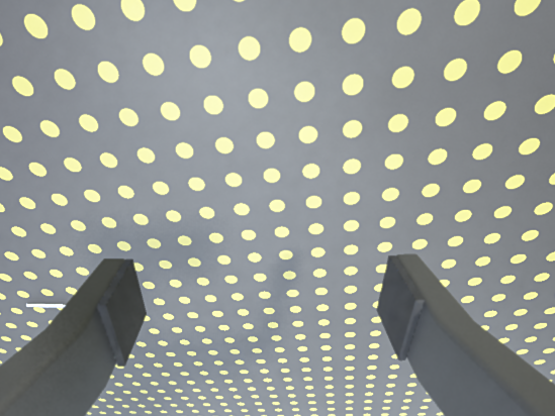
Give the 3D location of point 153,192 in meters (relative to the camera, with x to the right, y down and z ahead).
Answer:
(-0.067, -0.009, 0.164)

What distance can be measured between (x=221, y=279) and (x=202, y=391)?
0.196 m

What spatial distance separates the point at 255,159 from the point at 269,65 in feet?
0.145

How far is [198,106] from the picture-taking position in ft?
0.441

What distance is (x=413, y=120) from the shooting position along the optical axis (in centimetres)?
13.8

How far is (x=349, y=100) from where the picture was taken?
0.133 m

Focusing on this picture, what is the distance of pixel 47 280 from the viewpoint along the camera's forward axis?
0.703ft

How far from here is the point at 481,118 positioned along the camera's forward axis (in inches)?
5.42

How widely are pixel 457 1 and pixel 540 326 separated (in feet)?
0.812

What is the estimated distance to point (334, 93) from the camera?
5.14 inches

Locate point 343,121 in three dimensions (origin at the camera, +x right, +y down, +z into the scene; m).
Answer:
(0.029, -0.039, 0.139)

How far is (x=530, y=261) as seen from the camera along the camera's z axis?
0.641ft

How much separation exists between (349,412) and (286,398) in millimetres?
80

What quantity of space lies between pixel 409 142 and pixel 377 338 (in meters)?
0.178

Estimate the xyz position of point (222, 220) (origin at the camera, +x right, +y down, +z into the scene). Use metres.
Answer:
(-0.032, 0.007, 0.177)

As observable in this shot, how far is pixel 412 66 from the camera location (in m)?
0.124

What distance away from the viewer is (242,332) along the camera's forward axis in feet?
0.836
